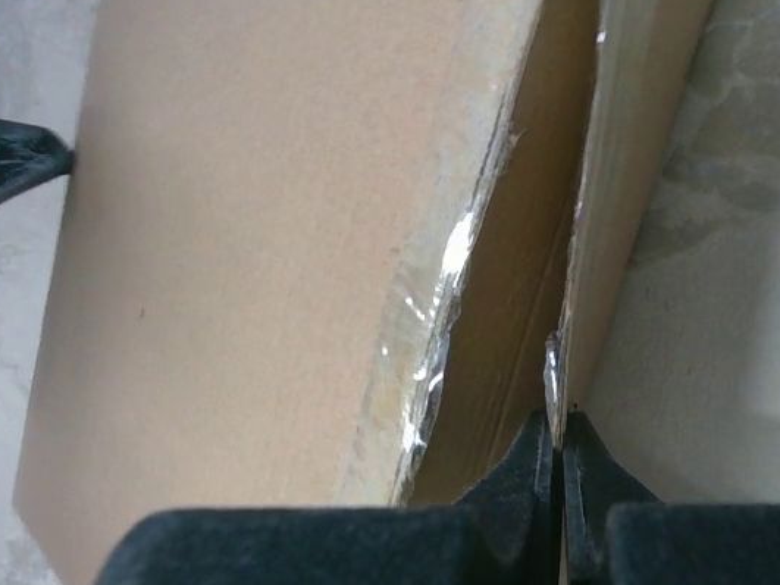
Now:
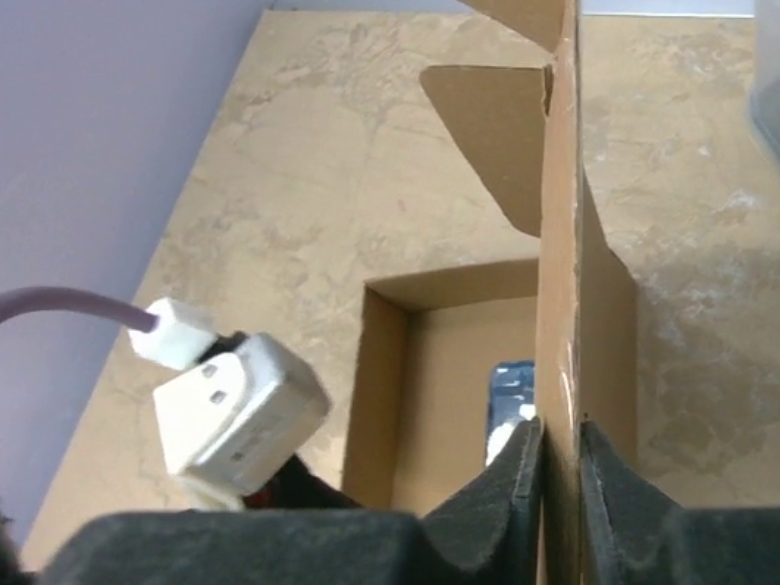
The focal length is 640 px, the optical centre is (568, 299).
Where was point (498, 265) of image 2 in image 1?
out of view
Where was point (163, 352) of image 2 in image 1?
moved
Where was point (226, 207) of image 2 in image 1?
out of view
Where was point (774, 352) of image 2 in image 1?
out of view
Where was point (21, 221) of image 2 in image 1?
out of view
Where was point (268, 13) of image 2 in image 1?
out of view
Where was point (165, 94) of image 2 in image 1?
out of view
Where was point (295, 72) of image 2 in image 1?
out of view
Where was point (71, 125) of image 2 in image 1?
out of view
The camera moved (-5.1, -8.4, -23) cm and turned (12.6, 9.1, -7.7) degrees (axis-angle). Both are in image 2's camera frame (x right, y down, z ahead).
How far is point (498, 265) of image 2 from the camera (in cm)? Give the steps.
Same point in image 1: out of view, so can't triangulate
Depth by eye: about 42.9 cm
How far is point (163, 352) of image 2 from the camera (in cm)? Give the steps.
Same point in image 1: it moved, so can't triangulate
Depth by eye: about 22.4 cm
